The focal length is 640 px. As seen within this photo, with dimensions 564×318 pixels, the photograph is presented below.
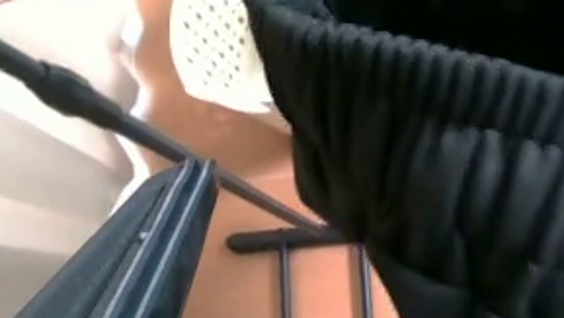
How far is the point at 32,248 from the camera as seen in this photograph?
1173 millimetres

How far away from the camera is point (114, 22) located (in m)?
1.559

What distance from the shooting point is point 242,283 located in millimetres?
1350

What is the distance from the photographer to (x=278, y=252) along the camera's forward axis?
1.334m

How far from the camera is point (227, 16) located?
1.351 m

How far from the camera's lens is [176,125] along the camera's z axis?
1.508m
